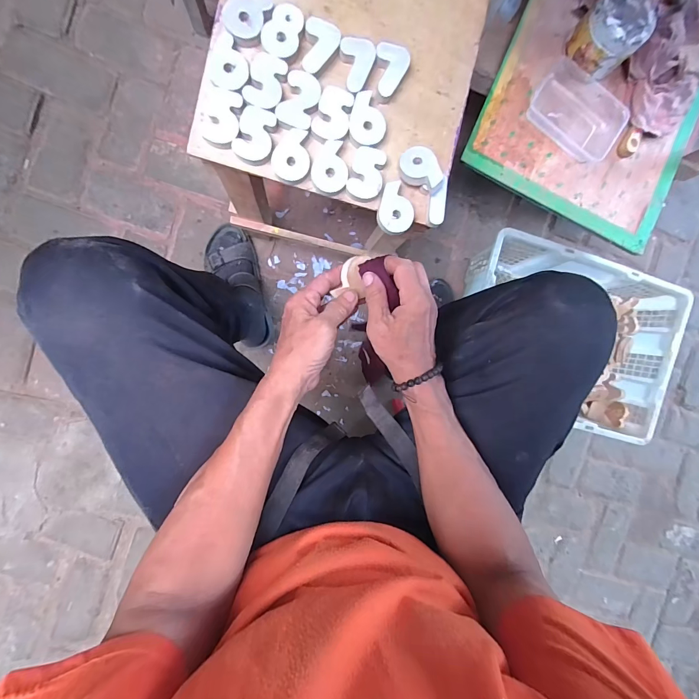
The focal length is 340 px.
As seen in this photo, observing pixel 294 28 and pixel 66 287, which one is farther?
pixel 294 28

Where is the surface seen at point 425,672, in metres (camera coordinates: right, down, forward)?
(0.046, 0.197, 0.210)

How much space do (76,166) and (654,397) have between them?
54.47 inches

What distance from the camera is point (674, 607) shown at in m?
1.053

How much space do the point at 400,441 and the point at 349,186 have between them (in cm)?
32.5

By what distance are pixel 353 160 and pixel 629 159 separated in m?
0.586

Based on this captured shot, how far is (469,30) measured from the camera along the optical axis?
45.9cm

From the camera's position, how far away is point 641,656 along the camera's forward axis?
25.6 centimetres

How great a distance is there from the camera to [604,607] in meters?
1.005

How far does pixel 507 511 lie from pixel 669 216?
1086mm

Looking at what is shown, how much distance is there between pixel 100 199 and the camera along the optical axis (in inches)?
29.62

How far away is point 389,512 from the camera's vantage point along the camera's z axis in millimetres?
384

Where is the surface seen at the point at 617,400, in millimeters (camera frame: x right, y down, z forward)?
(660, 126, 846)

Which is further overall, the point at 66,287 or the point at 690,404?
the point at 690,404

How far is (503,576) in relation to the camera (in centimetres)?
32.0

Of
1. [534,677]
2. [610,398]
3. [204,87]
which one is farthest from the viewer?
[610,398]

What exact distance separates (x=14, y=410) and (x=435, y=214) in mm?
967

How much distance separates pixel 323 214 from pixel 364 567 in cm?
71.7

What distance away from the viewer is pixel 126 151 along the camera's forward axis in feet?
2.462

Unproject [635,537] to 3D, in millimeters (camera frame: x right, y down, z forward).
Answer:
(834, 548, 1003)

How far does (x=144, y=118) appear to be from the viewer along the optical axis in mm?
748

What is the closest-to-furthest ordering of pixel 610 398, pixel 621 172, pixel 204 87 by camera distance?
pixel 204 87, pixel 621 172, pixel 610 398

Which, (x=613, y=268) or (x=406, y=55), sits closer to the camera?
(x=406, y=55)
